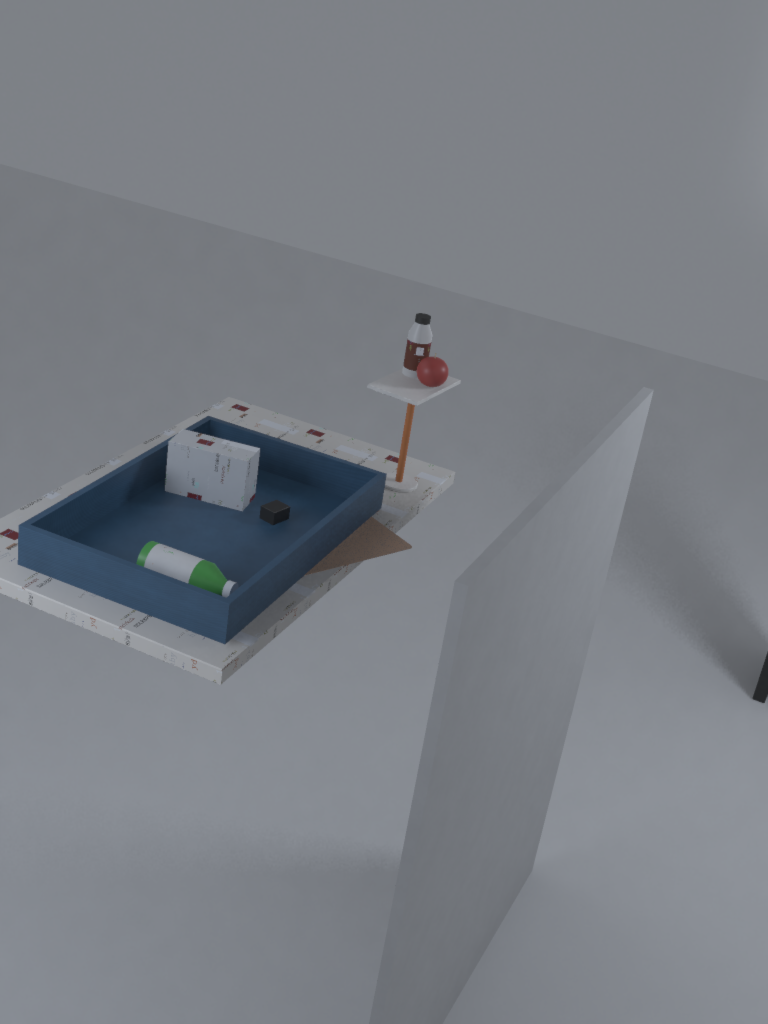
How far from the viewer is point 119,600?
7.061ft

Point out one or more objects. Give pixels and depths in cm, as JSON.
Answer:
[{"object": "box", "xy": [212, 469], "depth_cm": 247.4}, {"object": "block", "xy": [274, 512], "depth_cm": 245.0}]

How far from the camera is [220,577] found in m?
2.170

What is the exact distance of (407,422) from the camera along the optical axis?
2635 mm

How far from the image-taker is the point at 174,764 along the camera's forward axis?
325.7 cm

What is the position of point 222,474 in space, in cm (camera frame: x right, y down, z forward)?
(-30.0, -7.0, 247.3)

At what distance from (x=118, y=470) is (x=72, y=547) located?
11.50 inches

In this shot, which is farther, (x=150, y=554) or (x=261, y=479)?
(x=261, y=479)

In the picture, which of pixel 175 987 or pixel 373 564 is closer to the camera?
pixel 175 987

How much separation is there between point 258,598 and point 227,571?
149mm

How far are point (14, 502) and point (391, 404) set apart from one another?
1.774 m

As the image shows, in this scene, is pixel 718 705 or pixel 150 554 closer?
pixel 150 554

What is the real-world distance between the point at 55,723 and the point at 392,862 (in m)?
0.928

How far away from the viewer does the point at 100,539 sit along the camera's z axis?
232.5 centimetres

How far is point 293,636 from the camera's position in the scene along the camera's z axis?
3845mm

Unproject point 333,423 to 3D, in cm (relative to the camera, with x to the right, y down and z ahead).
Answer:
(-20.0, -35.0, 526.2)

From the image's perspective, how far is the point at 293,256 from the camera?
720.1 cm

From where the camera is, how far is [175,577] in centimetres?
217.0
